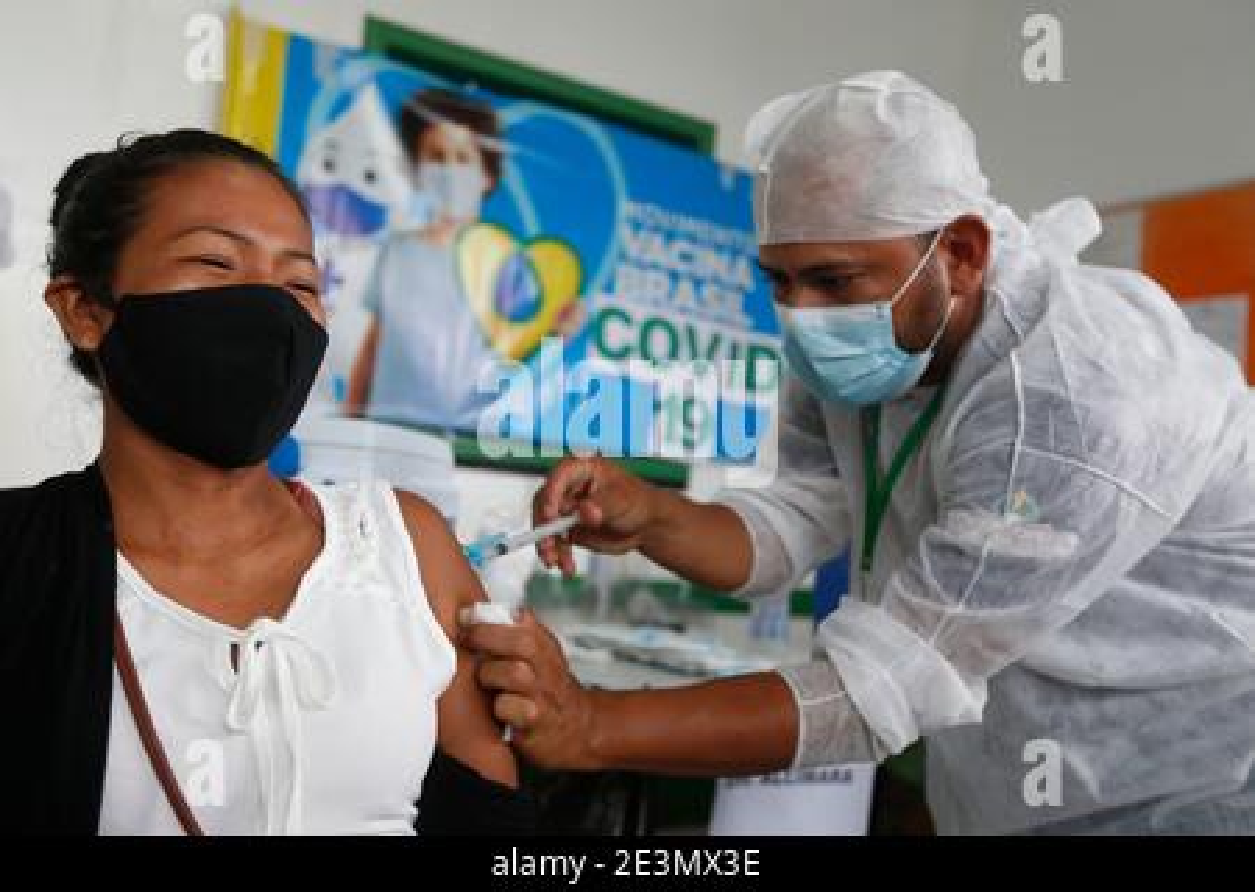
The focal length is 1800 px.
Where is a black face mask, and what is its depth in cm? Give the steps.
Position in the image: (213, 369)
Edges: (101, 363), (316, 372)
Apparent span = sqrt((316 - 101)^2 + (372 - 363)^2) = 215 px
True span ≈ 16.0 cm
Depth = focal length * true span / apparent span = 1800 * 16.0 / 215 = 134.0 cm
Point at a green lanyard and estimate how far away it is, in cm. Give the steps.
Position in the image: (896, 466)
Edges: (863, 575), (938, 388)
Apparent span = sqrt((938 - 863)^2 + (575 - 388)^2) = 201 px
True span ≈ 19.5 cm
Depth = focal length * true span / apparent span = 1800 * 19.5 / 201 = 174.6 cm
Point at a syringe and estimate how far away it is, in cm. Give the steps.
Position in the image: (514, 542)
Edges: (467, 556), (578, 519)
Apparent span = sqrt((578 - 467)^2 + (556 - 519)^2) = 117 px
True span ≈ 10.1 cm
Depth = focal length * true span / apparent span = 1800 * 10.1 / 117 = 155.4 cm
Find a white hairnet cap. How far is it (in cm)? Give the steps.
Position in the image: (863, 163)
Edges: (757, 168), (974, 157)
Apparent span = sqrt((974 - 757)^2 + (168 - 157)^2) = 217 px
True span ≈ 19.4 cm
Depth = focal length * true span / apparent span = 1800 * 19.4 / 217 = 160.9 cm
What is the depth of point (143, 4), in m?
2.102
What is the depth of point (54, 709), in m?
1.257
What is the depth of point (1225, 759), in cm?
159.6
